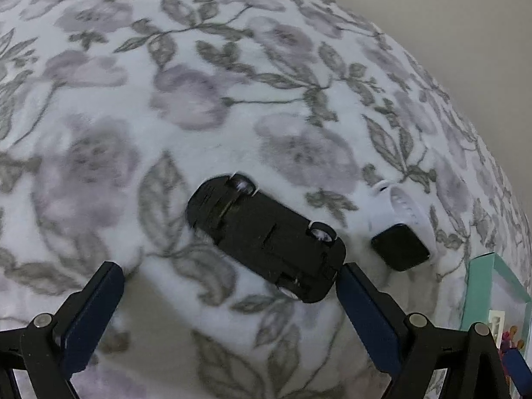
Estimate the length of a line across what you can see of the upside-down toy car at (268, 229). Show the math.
Real span ~ 3.3 cm
Endpoints: (246, 267), (284, 205)
Span in the image = sqrt((284 - 246)**2 + (267 - 205)**2) = 73 px
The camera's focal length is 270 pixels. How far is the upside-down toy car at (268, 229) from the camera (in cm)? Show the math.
Distance from the camera = focal length * real span / span in the image = 270 * 3.3 / 73 = 12.2 cm
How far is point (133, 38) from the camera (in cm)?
16.8
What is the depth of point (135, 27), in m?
0.173
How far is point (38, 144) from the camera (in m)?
0.123
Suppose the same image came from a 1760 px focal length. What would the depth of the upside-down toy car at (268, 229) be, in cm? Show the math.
Distance from the camera = focal length * real span / span in the image = 1760 * 3.3 / 73 = 79.6 cm
